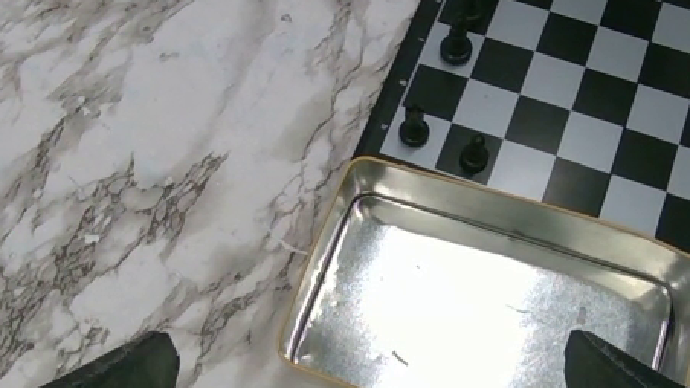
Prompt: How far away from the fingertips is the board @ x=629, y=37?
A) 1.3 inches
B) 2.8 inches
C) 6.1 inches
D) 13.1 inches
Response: D)

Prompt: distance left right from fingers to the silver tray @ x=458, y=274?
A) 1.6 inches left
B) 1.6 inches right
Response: B)

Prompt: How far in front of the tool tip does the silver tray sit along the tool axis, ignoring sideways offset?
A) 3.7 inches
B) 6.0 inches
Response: B)

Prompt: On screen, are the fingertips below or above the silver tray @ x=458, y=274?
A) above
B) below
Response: B)

